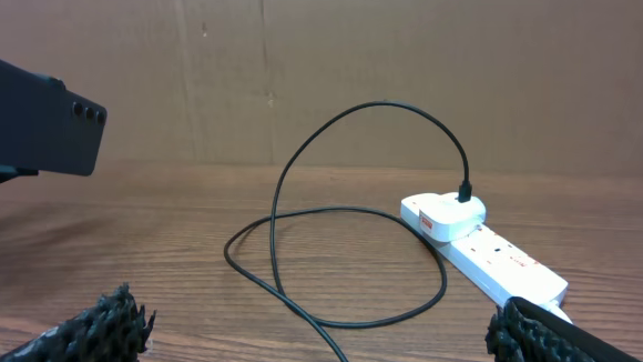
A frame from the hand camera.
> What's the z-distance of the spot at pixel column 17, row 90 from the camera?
27.8 cm
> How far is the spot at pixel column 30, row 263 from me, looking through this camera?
41.5 cm
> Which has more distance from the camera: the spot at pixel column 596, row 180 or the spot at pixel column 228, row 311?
the spot at pixel column 596, row 180
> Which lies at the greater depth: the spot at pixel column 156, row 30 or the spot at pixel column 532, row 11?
the spot at pixel column 156, row 30
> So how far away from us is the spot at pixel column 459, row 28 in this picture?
52.4 cm
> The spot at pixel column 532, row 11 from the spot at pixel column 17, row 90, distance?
60.3 cm
